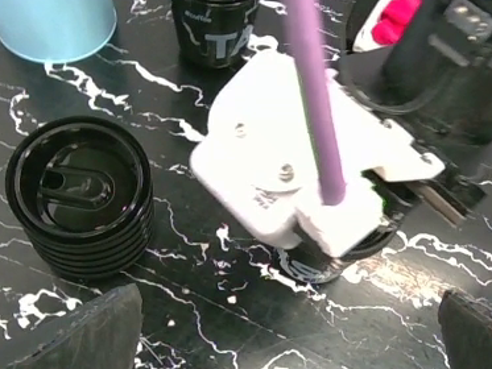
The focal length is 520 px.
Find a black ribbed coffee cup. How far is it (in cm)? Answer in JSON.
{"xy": [79, 194], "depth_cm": 34.3}
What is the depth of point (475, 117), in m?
0.193
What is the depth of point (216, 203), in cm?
43.0
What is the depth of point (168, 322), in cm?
38.5
